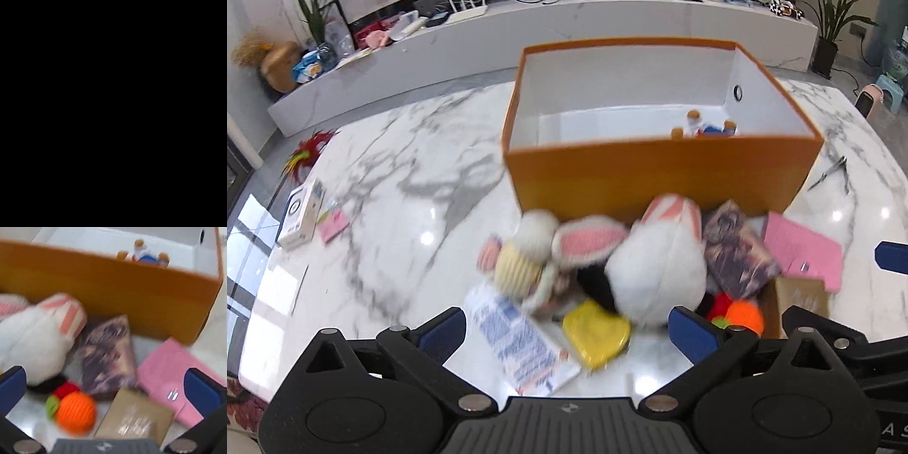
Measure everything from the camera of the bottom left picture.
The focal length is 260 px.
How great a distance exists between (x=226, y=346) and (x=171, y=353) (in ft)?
0.294

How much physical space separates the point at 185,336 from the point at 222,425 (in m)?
0.275

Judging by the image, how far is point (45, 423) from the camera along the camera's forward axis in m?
0.279

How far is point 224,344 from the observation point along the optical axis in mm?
349

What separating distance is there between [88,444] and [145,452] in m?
0.014

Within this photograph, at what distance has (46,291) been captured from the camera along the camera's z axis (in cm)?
32.8

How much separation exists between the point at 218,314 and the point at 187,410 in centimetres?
17.1

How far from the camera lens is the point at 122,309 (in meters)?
0.324

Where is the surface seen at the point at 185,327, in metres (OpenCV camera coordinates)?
(0.090, -0.015, 0.320)

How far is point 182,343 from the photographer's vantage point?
346 mm

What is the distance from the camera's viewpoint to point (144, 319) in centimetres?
32.7

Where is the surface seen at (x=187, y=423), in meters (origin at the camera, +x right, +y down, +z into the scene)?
(0.081, 0.093, 0.275)

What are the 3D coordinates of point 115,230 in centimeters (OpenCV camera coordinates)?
(0.4, -21.7, 48.8)

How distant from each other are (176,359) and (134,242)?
0.253m

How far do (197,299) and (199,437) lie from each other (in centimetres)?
23.8

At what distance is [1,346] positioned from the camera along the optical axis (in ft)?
0.856

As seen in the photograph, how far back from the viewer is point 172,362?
317 millimetres

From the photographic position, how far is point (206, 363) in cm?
33.2
